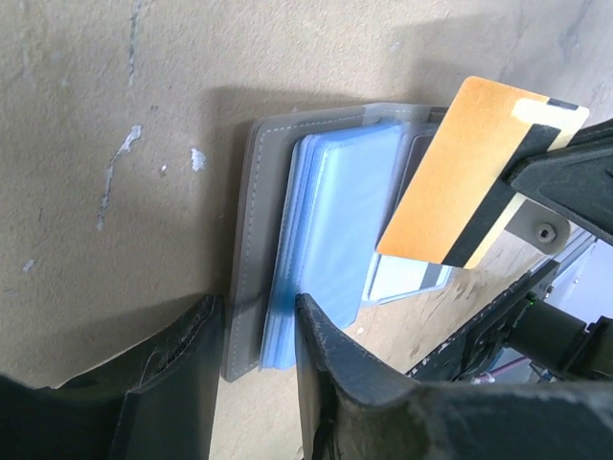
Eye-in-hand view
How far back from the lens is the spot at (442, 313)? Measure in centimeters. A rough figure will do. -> It's roughly 34cm from the lens.
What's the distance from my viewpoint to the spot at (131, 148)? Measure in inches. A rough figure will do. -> It's roughly 4in from the lens.
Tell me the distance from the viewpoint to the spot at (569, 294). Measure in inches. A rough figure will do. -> About 28in.
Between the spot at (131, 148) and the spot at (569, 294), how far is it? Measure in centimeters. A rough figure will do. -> They're about 80cm apart.
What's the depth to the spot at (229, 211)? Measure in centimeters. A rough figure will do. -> Its depth is about 14cm.
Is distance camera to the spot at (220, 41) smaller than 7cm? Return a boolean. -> false
